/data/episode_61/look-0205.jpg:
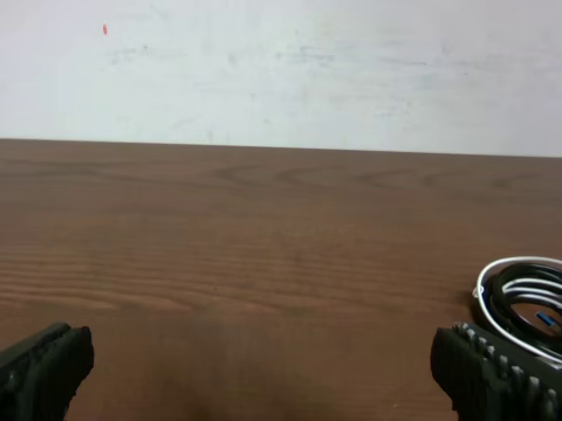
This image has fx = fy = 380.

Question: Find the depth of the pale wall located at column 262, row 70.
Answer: about 55.5 cm

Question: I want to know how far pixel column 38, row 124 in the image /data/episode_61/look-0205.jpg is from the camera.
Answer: about 57.9 cm

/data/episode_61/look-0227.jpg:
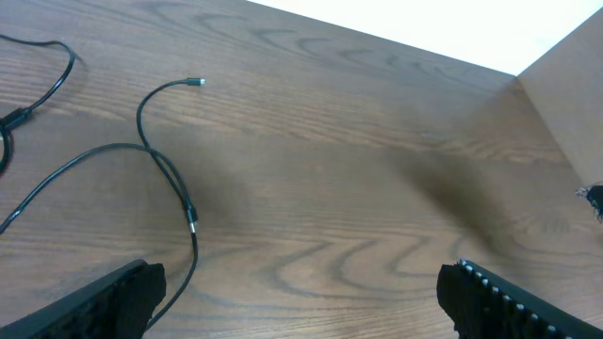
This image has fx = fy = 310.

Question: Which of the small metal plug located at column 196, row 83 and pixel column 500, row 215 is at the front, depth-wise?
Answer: the small metal plug located at column 196, row 83

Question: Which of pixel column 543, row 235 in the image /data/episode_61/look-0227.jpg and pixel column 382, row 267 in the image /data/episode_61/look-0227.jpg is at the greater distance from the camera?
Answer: pixel column 543, row 235 in the image /data/episode_61/look-0227.jpg

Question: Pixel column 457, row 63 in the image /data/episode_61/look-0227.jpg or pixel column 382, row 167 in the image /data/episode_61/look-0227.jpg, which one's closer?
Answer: pixel column 382, row 167 in the image /data/episode_61/look-0227.jpg

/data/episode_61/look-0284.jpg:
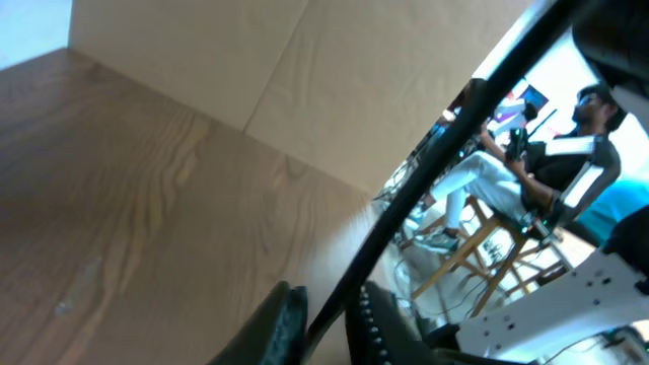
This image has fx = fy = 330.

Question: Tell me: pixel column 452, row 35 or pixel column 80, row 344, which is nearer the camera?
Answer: pixel column 80, row 344

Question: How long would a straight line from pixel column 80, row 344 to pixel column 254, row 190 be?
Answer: about 40.0 cm

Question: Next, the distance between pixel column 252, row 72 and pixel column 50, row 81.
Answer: about 38.1 cm

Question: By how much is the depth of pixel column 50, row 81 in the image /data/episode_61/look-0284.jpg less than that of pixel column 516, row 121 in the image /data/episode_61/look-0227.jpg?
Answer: 24.6 cm

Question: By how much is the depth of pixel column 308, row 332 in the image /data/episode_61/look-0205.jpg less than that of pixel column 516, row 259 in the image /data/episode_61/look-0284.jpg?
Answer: 165.6 cm

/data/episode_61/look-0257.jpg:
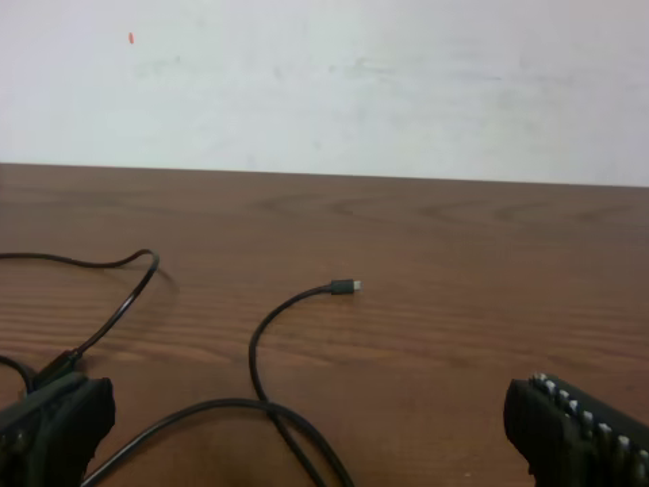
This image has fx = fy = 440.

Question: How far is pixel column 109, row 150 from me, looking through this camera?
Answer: about 59.2 cm

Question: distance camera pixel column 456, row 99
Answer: about 57.2 cm

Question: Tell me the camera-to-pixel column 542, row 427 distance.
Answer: about 8.1 cm

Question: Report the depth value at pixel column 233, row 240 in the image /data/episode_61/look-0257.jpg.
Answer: about 45.6 cm

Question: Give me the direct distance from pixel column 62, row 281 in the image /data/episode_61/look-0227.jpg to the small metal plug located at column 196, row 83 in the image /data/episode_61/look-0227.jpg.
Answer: about 32.0 cm

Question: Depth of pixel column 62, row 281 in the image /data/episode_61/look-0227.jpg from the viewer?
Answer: about 31.1 cm

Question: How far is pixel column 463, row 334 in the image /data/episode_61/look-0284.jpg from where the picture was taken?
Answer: about 39.5 cm

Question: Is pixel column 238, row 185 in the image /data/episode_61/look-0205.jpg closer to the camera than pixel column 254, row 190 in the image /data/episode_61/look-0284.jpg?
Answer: yes

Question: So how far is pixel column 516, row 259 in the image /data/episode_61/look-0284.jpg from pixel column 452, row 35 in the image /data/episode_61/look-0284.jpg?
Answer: about 169.7 cm

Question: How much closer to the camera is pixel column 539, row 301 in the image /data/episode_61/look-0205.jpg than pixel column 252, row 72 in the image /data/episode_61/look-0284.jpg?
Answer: 42.2 cm

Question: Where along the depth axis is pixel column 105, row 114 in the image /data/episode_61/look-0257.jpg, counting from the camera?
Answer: about 56.7 cm

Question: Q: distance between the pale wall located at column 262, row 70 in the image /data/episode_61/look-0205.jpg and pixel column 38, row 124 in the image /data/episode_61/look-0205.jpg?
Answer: about 36.3 cm

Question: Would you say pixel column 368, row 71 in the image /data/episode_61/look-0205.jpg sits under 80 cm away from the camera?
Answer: yes

